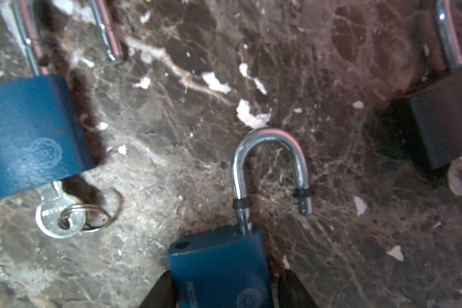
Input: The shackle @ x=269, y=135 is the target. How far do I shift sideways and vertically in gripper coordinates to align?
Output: Right by 0.019 m, then up by 0.054 m.
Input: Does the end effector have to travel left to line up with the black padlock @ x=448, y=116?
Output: No.
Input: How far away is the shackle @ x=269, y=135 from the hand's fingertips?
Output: 0.062 m.
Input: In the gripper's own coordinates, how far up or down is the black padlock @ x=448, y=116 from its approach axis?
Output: Up by 0.064 m.
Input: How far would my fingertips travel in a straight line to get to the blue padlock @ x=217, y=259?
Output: 0.019 m.
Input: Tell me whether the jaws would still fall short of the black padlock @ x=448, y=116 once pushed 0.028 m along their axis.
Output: No.
